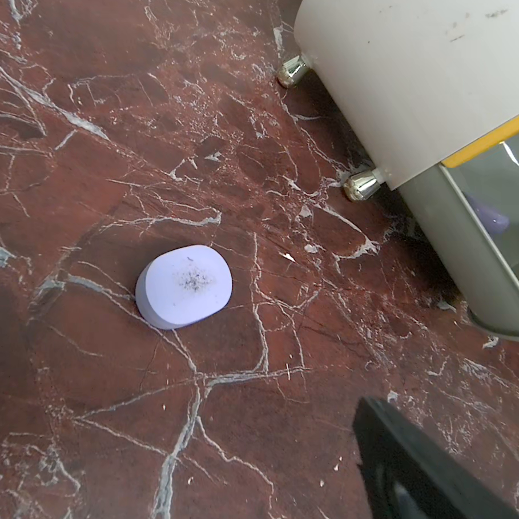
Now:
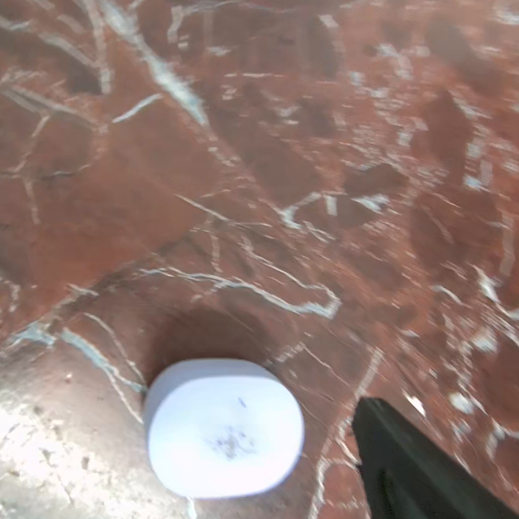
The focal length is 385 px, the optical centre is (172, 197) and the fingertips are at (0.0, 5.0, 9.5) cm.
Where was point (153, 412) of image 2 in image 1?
[143, 284]
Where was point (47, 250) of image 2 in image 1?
[41, 230]
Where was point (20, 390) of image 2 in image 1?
[53, 322]
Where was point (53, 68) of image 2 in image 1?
[9, 129]
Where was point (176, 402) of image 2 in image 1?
[153, 270]
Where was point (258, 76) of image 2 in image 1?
[127, 108]
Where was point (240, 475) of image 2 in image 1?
[206, 299]
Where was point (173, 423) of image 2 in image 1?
[156, 284]
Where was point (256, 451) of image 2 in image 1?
[208, 282]
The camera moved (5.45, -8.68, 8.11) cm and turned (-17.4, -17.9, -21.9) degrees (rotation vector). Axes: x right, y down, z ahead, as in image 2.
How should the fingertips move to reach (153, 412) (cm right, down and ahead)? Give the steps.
Match in image 1: (143, 284)
Lens distortion: small
With the camera's turn undone = (143, 284) rotated by (17.4, 17.9, 21.9) degrees = (254, 174)
Disparity in y = 174 - 412 = -238 px
Pixels from centre = 174 - 197 = -23 px
Depth = (focal length · move down - pixels from centre · move ahead) / disparity = (385 · (-8.68) - (-23) · 8.11) / (-238) = (-3341.8 - (-186.53)) / (-238) = -3155.27 / (-238) = 13.3 cm
Right of the camera ≈ -0.6 cm
Down from the camera ≈ 7.0 cm
From the fingertips = (right, down, depth) - fingertips = (-0.6, 7.0, 13.3) - (0.0, 5.0, 9.5) = (-0.6, 2.0, 3.8) cm
Would the fingertips close on that exact spot? no
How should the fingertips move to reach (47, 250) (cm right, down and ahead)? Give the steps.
Match in image 1: (41, 230)
Lens distortion: small
With the camera's turn undone = (41, 230) rotated by (17.4, 17.9, 21.9) degrees = (181, 87)
Disparity in y = 87 - 250 = -163 px
Pixels from centre = 87 - 197 = -110 px
Depth = (focal length · move down - pixels from centre · move ahead) / disparity = (385 · (-8.68) - (-110) · 8.11) / (-163) = (-3341.8 - (-892.1)) / (-163) = -2449.7 / (-163) = 15.0 cm
Right of the camera ≈ -4.9 cm
Down from the camera ≈ 1.9 cm
From the fingertips = (right, down, depth) - fingertips = (-4.9, 1.9, 15.0) - (0.0, 5.0, 9.5) = (-4.9, -3.1, 5.5) cm
Would the fingertips close on that exact spot? no
